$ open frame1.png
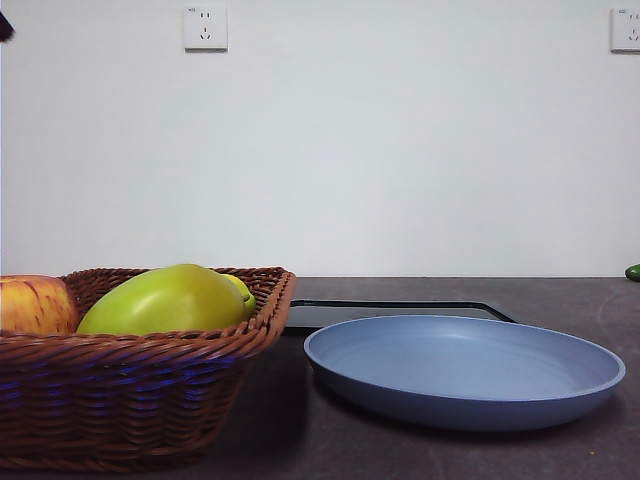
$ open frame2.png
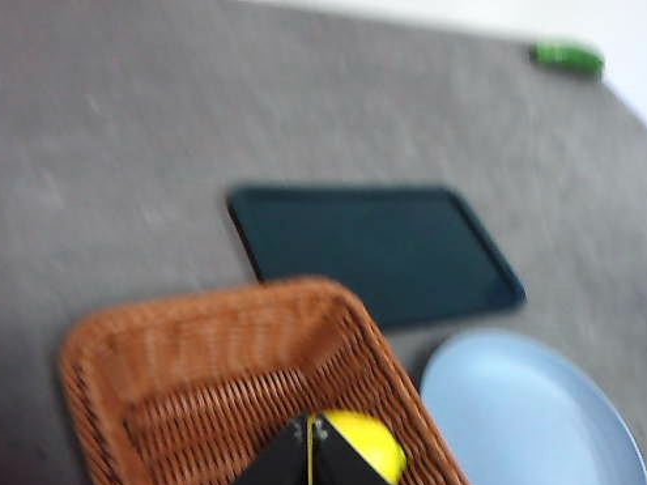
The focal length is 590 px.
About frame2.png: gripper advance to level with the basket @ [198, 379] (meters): 0.231
